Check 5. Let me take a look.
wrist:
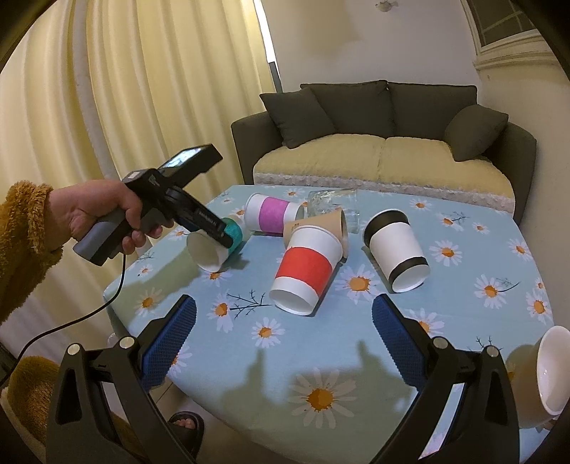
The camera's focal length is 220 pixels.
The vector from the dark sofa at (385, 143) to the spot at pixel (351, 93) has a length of 38.6 centimetres.
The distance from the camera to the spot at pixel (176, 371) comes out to 20.4 centimetres.
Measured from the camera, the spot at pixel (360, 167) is 75.8 centimetres away.
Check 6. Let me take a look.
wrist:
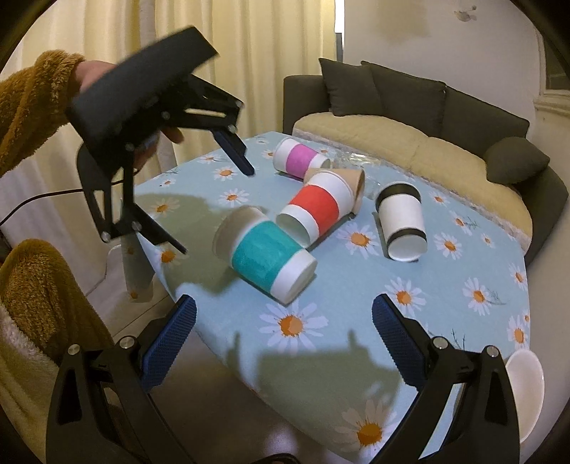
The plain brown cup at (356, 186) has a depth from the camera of 28.8 centimetres.
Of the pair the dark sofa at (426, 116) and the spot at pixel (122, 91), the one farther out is the dark sofa at (426, 116).
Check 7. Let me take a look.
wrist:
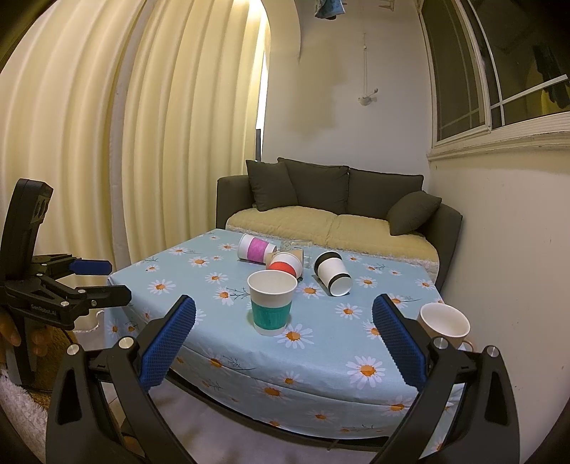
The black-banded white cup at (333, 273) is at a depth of 45.3 centimetres.
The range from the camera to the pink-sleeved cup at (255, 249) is 56.9 centimetres.
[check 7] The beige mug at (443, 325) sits 26.1 centimetres from the camera.
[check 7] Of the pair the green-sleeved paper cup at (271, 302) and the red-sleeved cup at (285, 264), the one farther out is the red-sleeved cup.
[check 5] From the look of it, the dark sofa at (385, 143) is 90.2 centimetres from the camera.
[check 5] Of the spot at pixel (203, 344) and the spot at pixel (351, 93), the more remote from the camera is the spot at pixel (351, 93).
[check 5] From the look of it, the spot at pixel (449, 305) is 20.3 centimetres from the camera.
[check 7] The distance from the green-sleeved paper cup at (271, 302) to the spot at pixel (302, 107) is 171.7 centimetres.
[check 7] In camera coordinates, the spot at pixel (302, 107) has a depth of 156.2 centimetres.
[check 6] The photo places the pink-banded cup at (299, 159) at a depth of 37.4 centimetres.
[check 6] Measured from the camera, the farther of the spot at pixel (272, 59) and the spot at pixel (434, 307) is the spot at pixel (272, 59).
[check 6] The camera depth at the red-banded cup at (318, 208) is 25.3 centimetres.
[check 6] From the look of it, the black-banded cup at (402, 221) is 23.9 centimetres from the camera.
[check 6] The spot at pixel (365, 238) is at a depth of 29.2 centimetres.
